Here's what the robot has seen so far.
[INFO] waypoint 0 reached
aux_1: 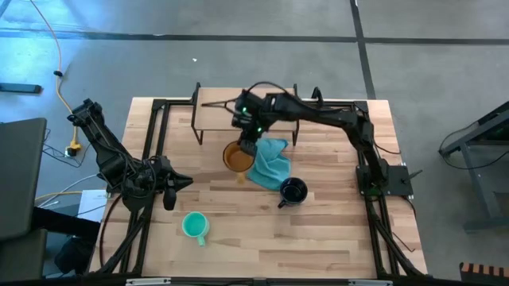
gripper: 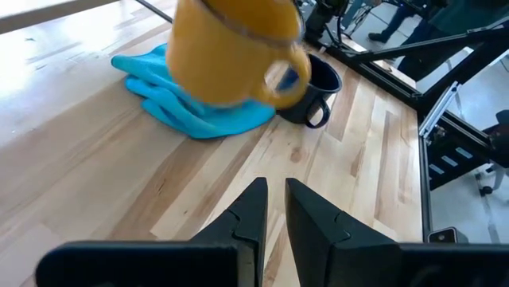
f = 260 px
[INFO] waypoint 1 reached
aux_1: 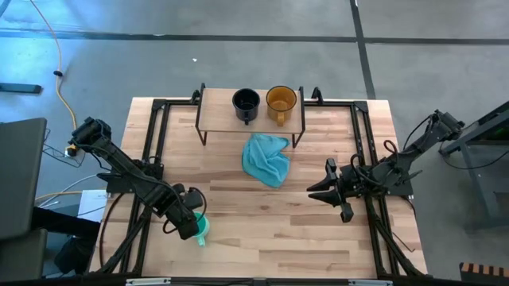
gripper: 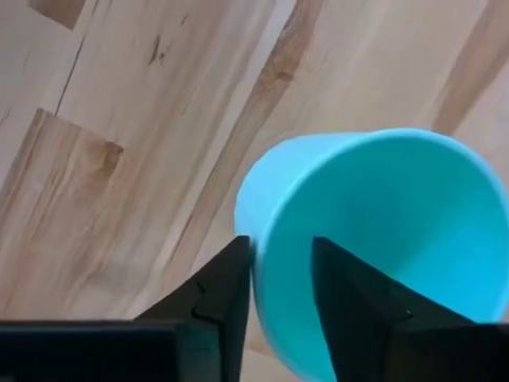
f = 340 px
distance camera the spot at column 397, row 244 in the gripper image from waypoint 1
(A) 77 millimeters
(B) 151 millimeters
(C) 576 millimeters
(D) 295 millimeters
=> (B)
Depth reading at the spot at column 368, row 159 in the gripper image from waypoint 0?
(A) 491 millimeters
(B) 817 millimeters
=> (A)
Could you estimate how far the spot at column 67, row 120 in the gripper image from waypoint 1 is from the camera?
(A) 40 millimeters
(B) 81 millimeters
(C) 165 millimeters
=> (C)
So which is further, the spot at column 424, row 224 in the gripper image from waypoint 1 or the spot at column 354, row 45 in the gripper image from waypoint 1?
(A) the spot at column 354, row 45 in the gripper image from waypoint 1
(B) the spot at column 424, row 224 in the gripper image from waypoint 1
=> (A)
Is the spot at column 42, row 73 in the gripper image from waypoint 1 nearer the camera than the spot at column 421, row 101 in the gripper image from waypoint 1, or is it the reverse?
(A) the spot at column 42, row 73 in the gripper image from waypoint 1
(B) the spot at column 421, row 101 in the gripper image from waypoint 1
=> (A)
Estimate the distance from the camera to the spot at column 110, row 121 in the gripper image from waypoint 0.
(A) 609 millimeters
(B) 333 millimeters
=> (B)
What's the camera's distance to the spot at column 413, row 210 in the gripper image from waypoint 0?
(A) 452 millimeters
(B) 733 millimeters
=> (A)
